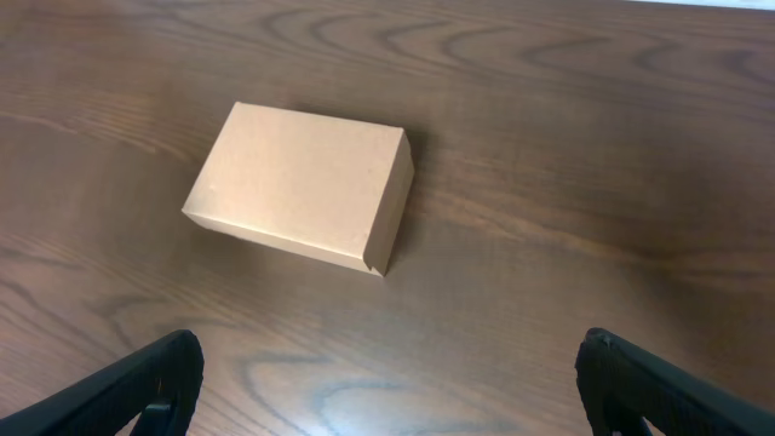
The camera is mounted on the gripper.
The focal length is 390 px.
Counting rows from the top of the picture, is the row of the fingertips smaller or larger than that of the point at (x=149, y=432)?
smaller
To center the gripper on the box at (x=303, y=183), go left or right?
left
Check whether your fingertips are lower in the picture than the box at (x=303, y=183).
yes
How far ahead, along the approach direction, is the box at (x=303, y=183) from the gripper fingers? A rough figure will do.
283 mm
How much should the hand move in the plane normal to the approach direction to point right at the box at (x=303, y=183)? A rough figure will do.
left 79 mm / down 57 mm
